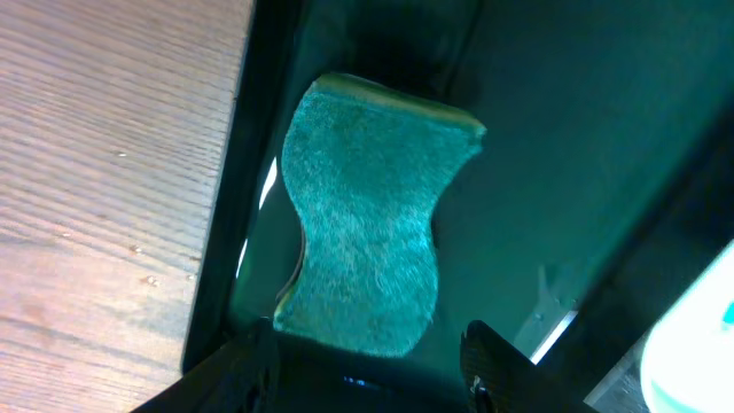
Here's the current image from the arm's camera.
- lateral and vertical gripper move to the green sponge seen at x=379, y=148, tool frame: right 0.004 m; up 0.031 m
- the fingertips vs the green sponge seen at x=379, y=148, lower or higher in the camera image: lower
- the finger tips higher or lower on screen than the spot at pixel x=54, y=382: higher
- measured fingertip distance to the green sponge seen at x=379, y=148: 0.068 m
